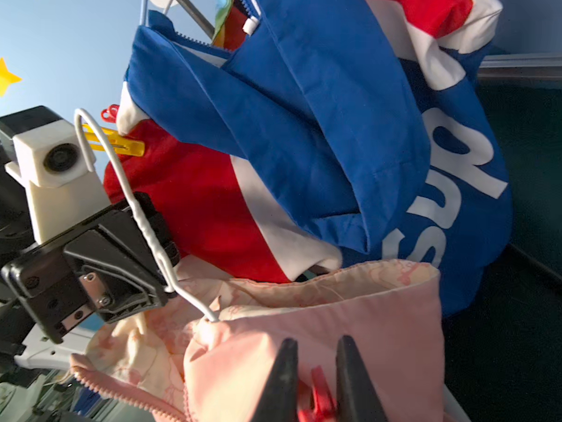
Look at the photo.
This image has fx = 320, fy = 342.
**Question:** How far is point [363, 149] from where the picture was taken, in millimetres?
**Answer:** 244 millimetres

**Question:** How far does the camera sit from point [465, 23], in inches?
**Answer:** 11.5 inches

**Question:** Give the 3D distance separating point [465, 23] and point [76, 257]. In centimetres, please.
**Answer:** 39.1 centimetres

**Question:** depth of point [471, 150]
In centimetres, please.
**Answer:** 34.1 centimetres

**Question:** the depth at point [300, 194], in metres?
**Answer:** 0.276 metres

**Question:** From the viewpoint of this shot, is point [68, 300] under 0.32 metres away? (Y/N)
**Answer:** Y

